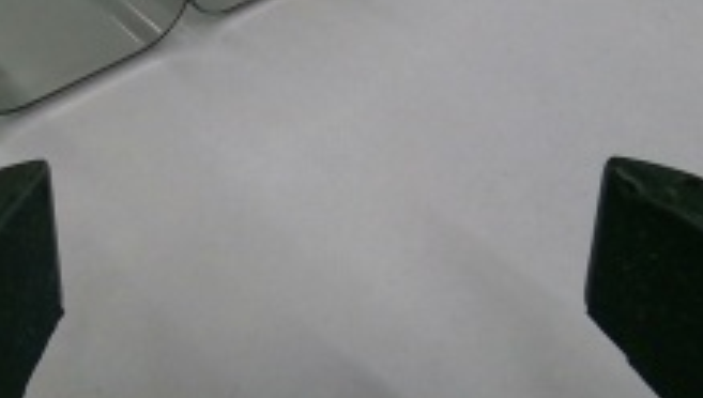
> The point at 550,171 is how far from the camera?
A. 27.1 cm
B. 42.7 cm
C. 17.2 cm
C.
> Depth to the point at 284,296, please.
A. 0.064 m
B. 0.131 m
B.
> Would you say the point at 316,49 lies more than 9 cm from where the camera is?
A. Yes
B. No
A.
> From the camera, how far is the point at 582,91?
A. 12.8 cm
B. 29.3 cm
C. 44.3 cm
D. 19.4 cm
D.
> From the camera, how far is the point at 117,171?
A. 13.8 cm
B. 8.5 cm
A.
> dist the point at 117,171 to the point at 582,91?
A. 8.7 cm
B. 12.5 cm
B.
